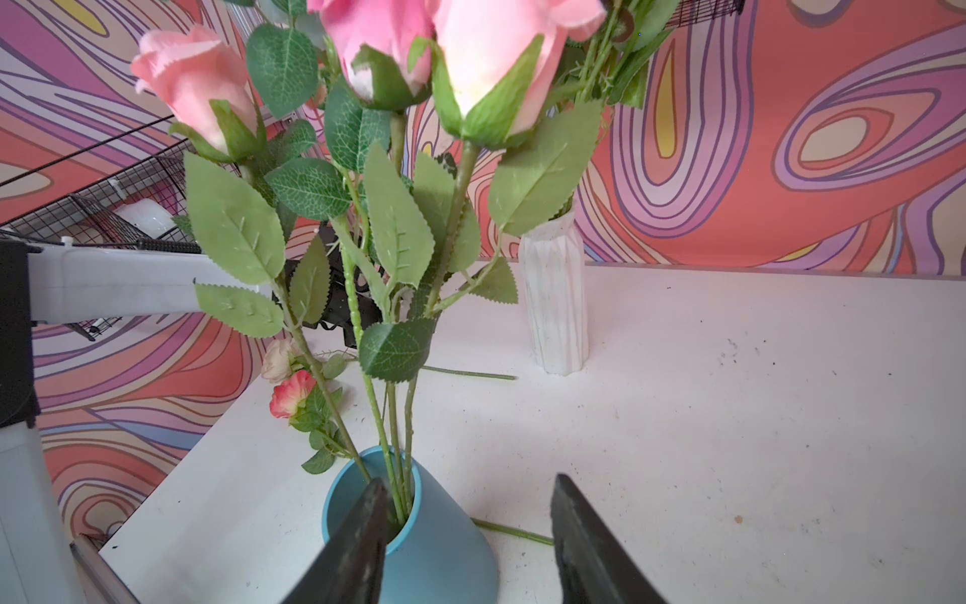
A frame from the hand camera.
If the image were flipped top to bottom before planning, on which side, right or left, would the long green stem near 279,284 appear?
[1] right
[2] left
[2]

Is the claim 'the pink rose near 189,68 is not on the left side of the photo' correct?
[1] no
[2] yes
[1]

From the camera's view, to catch the pink rose near 189,68 before it topples sideways into the blue vase near 440,562, put the support on its left or right side?
[1] right
[2] left
[1]

If a divider were set up midway between the white vase near 551,246 and the long green stem near 279,284, which compartment would the long green stem near 279,284 end up in, from the camera's view: left or right?
[1] right
[2] left
[2]

Should the photographer's focus distance for the white vase near 551,246 be set farther or nearer compared with that for the blue vase near 440,562?
[1] farther
[2] nearer
[1]

